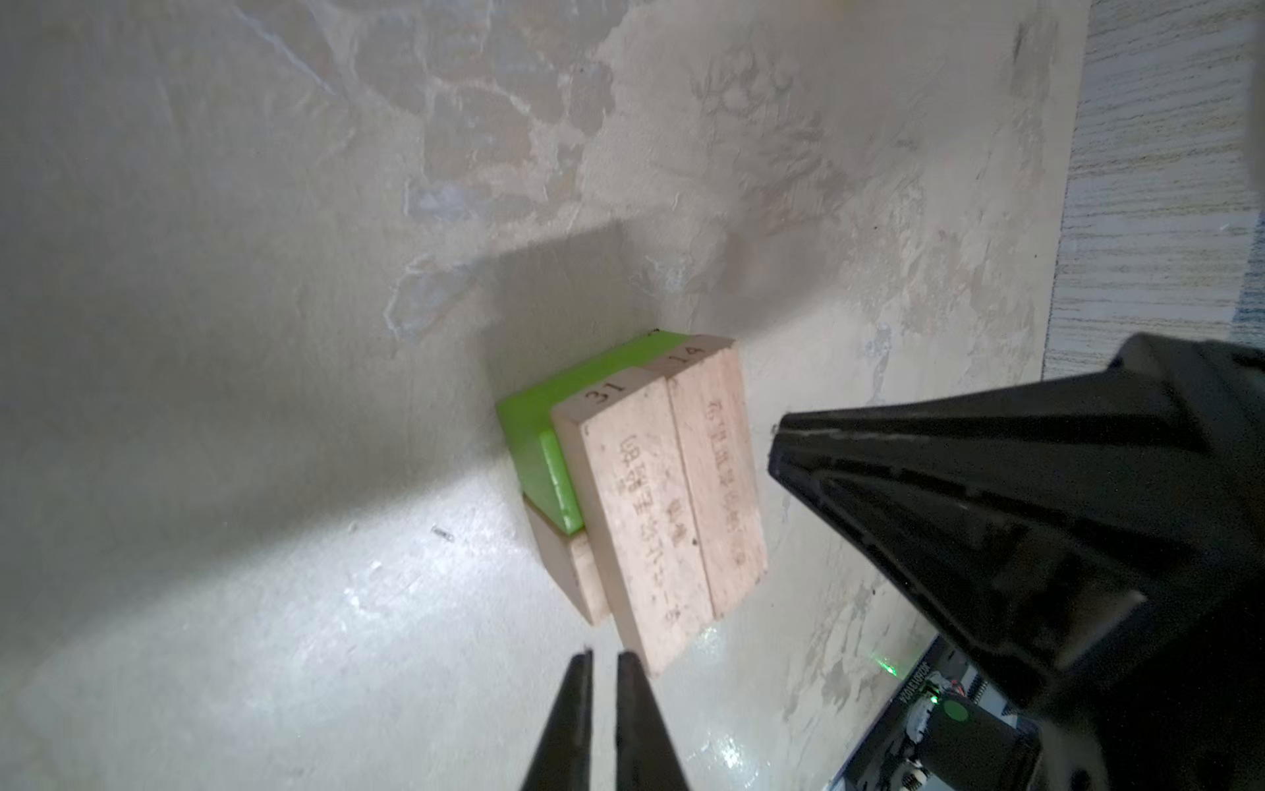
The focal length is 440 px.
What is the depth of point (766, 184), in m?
0.175
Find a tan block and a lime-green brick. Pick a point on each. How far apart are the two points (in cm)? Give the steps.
Tan block: at (613, 424), depth: about 9.8 cm
Lime-green brick: at (529, 440), depth: about 11.4 cm
Difference across the image: about 2.2 cm
Depth difference = 11.4 - 9.8 = 1.6 cm
Total distance = sqrt(difference across the image^2 + depth difference^2) = sqrt(2.2^2 + 1.6^2) = 2.7 cm
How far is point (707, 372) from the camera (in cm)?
11.2
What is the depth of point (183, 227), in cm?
8.7
